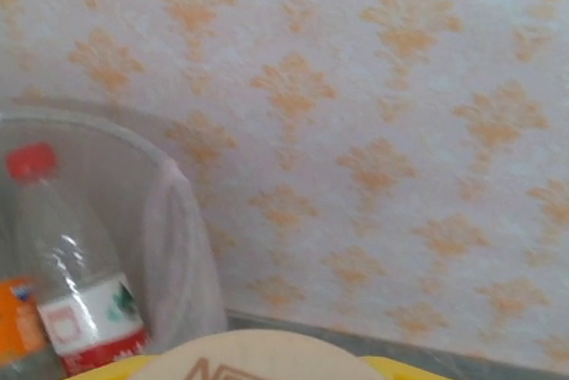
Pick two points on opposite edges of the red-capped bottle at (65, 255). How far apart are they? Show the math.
True span ≈ 5.7 cm
Opposite edges: (28, 270), (110, 238)
Span in the image = sqrt((110 - 28)^2 + (270 - 238)^2) = 88 px
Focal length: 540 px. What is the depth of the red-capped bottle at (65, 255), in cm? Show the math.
Distance from the camera = focal length * true span / span in the image = 540 * 5.7 / 88 = 35.0 cm
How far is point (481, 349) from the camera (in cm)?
54.0
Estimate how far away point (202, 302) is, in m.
0.28
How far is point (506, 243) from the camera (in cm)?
43.9
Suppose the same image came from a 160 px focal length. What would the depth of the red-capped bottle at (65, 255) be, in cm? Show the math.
Distance from the camera = focal length * true span / span in the image = 160 * 5.7 / 88 = 10.4 cm
